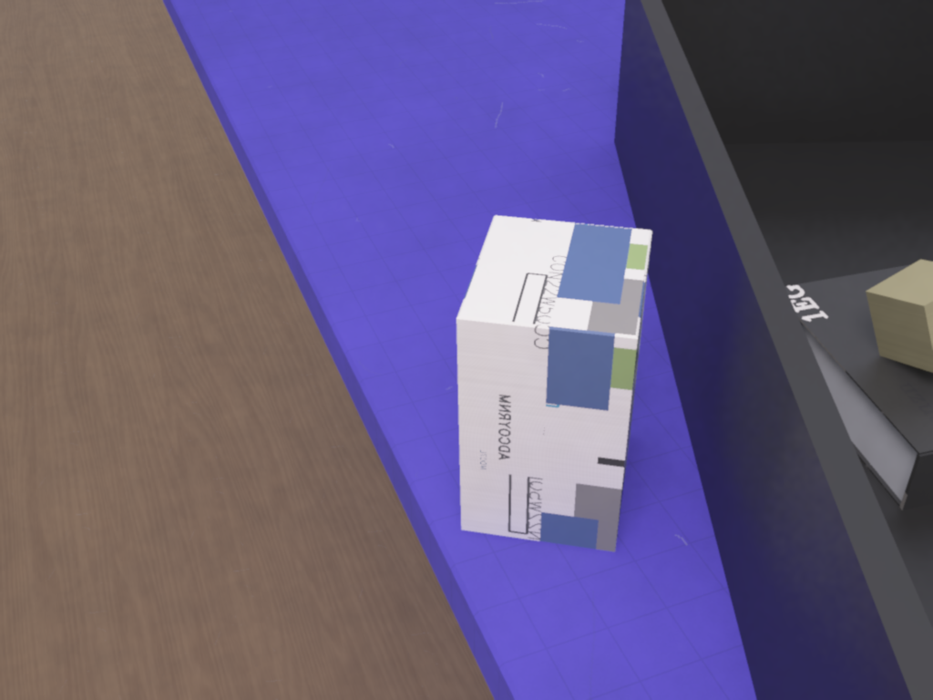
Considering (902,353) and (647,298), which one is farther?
(647,298)

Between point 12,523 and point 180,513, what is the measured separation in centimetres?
25.3

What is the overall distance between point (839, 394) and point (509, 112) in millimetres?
374

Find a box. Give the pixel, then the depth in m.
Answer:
[549, 379], 0.398 m

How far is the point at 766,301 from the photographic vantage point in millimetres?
381

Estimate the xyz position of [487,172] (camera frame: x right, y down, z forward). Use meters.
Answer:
(0.014, -0.117, 0.711)

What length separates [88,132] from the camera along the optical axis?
8.799 feet

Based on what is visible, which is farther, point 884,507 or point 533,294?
point 884,507

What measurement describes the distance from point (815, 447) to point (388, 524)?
4.372 ft

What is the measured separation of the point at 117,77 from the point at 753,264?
2.85m

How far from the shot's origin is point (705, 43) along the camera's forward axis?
689 millimetres

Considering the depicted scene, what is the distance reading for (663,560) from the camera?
443 millimetres

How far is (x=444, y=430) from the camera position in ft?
1.67

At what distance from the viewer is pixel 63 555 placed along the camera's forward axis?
1.57 meters

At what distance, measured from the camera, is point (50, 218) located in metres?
2.35

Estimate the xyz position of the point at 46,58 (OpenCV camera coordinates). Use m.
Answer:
(-1.200, -0.831, 3.063)

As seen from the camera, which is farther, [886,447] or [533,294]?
[886,447]

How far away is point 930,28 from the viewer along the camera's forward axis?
68.4cm
